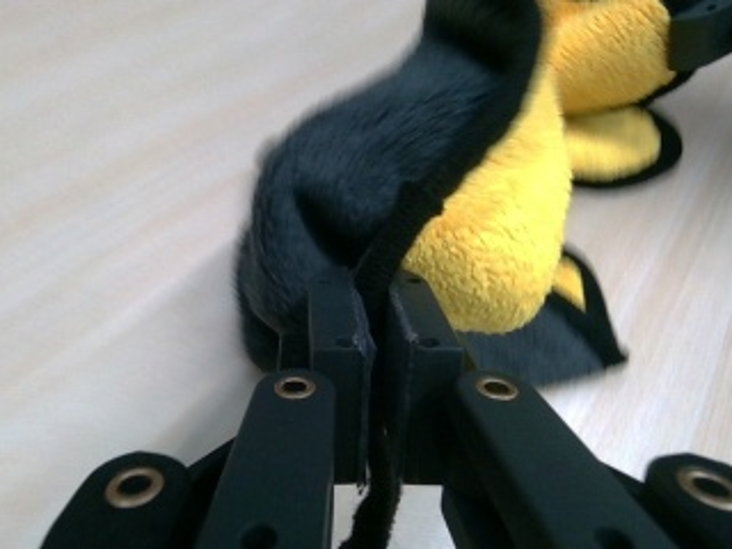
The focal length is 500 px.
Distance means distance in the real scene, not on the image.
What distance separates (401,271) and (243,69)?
7.76 inches

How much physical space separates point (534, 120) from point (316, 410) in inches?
3.38

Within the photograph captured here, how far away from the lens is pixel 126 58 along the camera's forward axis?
238mm

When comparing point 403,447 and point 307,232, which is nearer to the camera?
point 403,447

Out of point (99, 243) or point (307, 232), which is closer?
point (307, 232)

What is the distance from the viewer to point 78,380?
0.138 meters

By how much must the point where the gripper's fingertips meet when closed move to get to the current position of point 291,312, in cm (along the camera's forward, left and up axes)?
(-1.0, 1.5, -0.1)

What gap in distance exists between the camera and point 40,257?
0.526 ft

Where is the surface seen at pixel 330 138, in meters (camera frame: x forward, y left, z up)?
(0.111, 0.008, 0.031)

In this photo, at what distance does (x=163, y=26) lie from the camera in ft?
0.863

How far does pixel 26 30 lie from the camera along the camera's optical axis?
0.238 metres

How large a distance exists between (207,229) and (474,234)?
11.8cm

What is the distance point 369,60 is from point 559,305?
0.176m

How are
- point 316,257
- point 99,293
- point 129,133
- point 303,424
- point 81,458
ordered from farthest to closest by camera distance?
point 129,133 → point 99,293 → point 81,458 → point 316,257 → point 303,424

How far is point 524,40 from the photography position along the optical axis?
0.373 feet

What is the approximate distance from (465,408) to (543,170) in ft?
0.195

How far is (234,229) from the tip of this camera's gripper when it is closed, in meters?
0.090

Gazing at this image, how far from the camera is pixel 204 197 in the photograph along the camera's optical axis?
0.192m

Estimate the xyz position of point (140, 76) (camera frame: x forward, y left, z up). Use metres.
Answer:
(0.232, 0.110, 0.097)

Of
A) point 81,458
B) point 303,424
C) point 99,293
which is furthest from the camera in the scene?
point 99,293

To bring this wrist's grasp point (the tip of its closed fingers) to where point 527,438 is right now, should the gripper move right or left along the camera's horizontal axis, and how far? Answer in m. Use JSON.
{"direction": "right", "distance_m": 0.020}

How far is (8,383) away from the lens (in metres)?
0.133

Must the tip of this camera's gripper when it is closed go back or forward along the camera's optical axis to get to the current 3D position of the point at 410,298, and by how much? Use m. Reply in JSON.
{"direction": "back", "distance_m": 0.024}

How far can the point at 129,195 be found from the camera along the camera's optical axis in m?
0.185

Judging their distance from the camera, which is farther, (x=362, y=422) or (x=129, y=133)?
(x=129, y=133)

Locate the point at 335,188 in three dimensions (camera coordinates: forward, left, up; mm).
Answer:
(104, 7, 18)

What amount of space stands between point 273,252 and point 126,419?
0.074 m
